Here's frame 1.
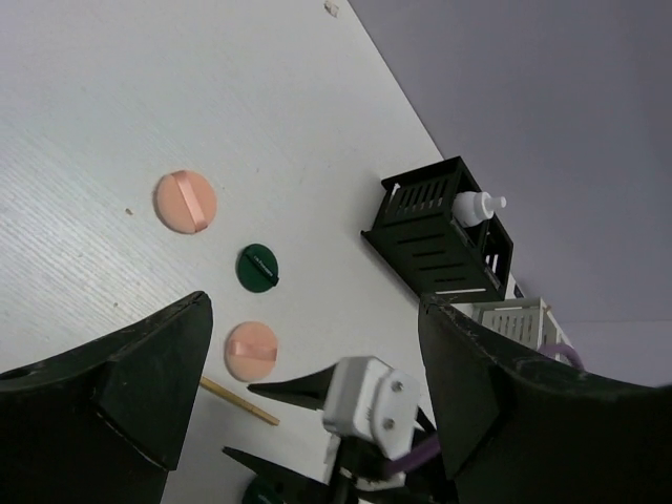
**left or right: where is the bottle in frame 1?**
right

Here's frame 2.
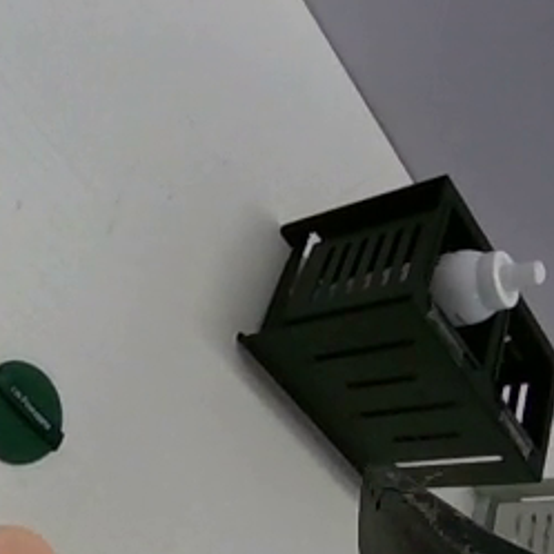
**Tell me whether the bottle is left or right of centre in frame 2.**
right

